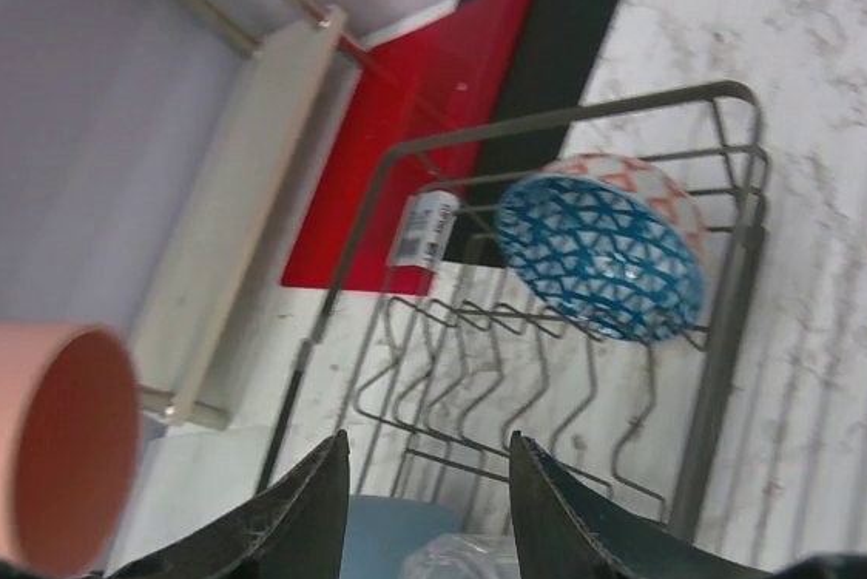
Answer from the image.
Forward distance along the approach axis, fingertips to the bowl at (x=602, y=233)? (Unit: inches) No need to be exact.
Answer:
8 inches from the fingertips.
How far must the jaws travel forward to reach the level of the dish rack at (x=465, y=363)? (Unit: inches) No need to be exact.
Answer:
Approximately 9 inches.
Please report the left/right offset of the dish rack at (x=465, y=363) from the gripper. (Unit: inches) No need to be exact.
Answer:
Roughly 1 inch right for the dish rack at (x=465, y=363).
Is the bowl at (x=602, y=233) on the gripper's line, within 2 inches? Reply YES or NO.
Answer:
NO.
